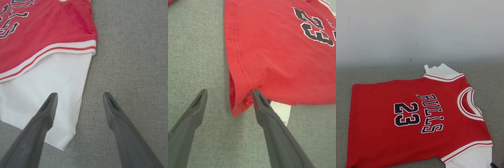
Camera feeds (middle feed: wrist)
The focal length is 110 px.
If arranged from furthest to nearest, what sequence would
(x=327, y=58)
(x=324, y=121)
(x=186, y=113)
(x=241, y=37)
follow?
(x=327, y=58), (x=324, y=121), (x=241, y=37), (x=186, y=113)

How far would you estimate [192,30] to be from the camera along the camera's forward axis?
11.3 cm

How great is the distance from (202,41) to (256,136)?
0.372 feet

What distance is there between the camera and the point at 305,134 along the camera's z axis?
5.90 inches

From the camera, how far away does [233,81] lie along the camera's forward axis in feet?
0.350

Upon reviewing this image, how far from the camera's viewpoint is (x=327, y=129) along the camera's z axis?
170 millimetres

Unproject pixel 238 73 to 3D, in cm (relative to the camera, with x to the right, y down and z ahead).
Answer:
(-1.3, -1.0, 11.3)

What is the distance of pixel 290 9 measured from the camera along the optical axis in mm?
228

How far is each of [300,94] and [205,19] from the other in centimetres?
14.7

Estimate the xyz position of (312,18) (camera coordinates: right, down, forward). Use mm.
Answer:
(127, -139, 262)

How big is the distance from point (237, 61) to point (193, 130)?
8.0 centimetres

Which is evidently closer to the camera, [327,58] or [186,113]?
[186,113]

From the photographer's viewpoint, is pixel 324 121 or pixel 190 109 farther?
pixel 324 121

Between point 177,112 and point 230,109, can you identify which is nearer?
point 177,112

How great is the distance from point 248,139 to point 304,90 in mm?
93

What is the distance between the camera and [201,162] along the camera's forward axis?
0.089 metres

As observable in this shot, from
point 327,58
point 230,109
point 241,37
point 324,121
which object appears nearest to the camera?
point 230,109

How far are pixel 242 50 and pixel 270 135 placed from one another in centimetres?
9.5

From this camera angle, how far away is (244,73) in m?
0.116

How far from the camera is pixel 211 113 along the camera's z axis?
10.1 cm

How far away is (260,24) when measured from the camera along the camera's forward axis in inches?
6.52

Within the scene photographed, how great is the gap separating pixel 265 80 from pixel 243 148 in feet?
0.232

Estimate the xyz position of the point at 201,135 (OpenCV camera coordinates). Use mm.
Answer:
(-43, 45, 93)
